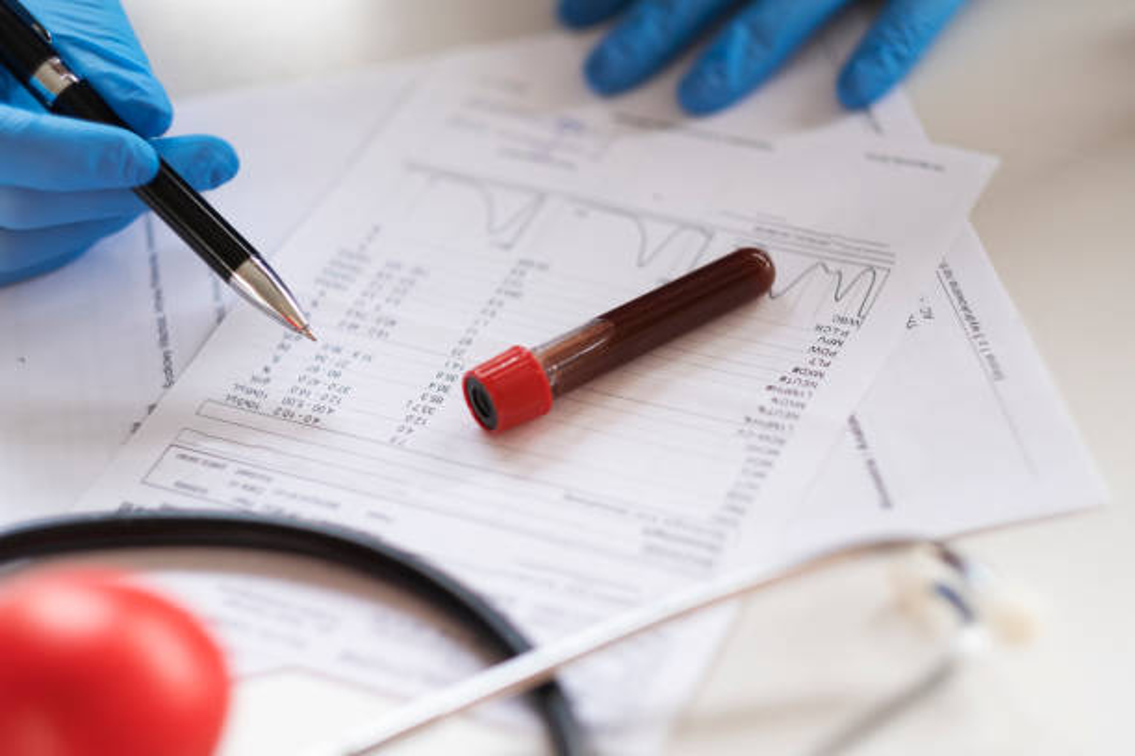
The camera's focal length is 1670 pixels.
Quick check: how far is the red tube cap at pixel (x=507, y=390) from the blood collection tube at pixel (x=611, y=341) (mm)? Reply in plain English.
Best guess: 30 millimetres.
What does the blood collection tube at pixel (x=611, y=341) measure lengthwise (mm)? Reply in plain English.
My estimate is 80 millimetres.
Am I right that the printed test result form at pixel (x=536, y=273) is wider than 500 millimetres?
No.
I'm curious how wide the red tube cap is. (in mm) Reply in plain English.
16 millimetres
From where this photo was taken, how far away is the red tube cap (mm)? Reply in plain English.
Close to 386 millimetres.
